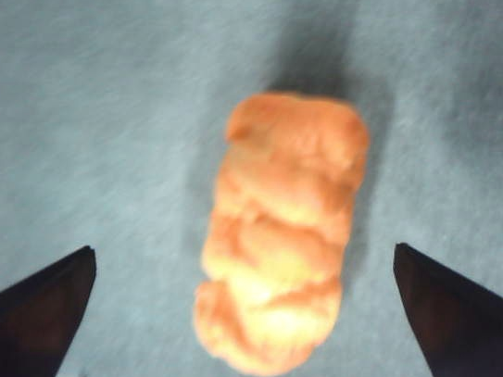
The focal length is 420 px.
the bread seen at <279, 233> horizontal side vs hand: Right.
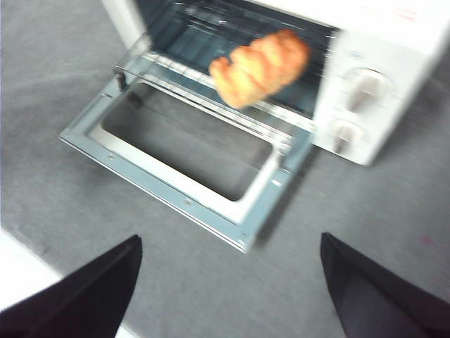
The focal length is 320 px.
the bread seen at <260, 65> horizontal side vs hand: Right.
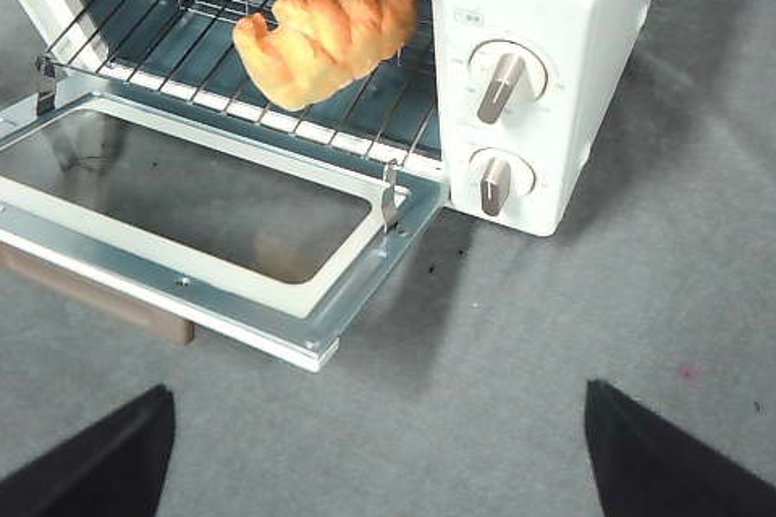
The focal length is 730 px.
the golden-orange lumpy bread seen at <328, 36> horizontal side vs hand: Left.
